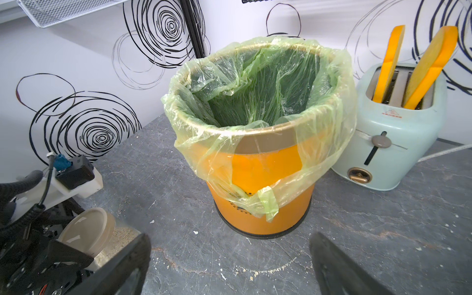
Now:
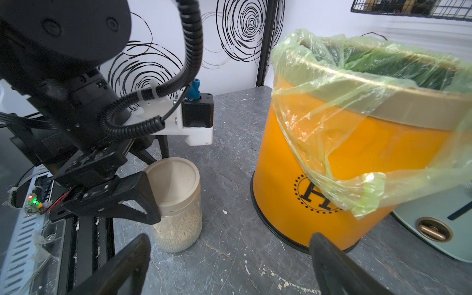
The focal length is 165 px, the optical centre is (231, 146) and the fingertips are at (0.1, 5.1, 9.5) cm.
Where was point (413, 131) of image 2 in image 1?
[271, 153]
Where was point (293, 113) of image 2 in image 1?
[193, 160]
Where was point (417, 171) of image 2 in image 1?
[295, 174]
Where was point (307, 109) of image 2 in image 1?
[198, 157]
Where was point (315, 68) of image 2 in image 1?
[186, 127]
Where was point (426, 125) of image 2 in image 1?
[276, 149]
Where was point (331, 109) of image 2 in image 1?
[210, 156]
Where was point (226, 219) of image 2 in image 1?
[198, 238]
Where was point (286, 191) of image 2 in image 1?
[228, 205]
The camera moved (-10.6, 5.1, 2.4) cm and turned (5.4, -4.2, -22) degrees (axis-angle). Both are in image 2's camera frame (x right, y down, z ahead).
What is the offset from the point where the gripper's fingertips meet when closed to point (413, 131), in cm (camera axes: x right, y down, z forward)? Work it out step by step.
Match in image 1: (271, 153)
Lens distortion: small
Corrected for the turn = (271, 153) rotated by (-5.4, 4.2, 22) degrees = (276, 186)
Shift in x = 276 - 413 = -137 px
Pixels from centre = 276 - 231 = 45 px
Depth = (focal length * move right - pixels from centre * move ahead) / shift = (165 * (-10.6) - 45 * 2.4) / (-137) = (-1749 - 108) / (-137) = -1857 / (-137) = 13.6 cm
Right of the camera = (x - centre x) * depth / focal length = (413 - 231) * 13.6 / 165 = 15.0 cm
Down from the camera = (y - centre y) * depth / focal length = (131 - 146) * 13.6 / 165 = -1.2 cm
Offset = (right, down, depth) - fingertips = (15.0, -1.2, 13.6) - (0.1, 5.1, 9.5) = (14.9, -6.3, 4.1) cm
Between the fingers? no
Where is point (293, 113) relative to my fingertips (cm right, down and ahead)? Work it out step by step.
Match in image 1: (193, 160)
Lens distortion: small
Corrected for the turn = (193, 160) rotated by (-5.4, 4.2, 22) degrees = (200, 162)
Shift in x = 200 - 293 = -93 px
Pixels from centre = 200 - 231 = -31 px
Depth = (focal length * move right - pixels from centre * move ahead) / shift = (165 * (-10.6) - (-31) * 2.4) / (-93) = (-1749 - (-74.4)) / (-93) = -1674.6 / (-93) = 18.0 cm
Right of the camera ≈ 6.9 cm
Down from the camera ≈ -3.4 cm
Offset = (right, down, depth) - fingertips = (6.9, -3.4, 18.0) - (0.1, 5.1, 9.5) = (6.8, -8.5, 8.5) cm
Between the fingers? no
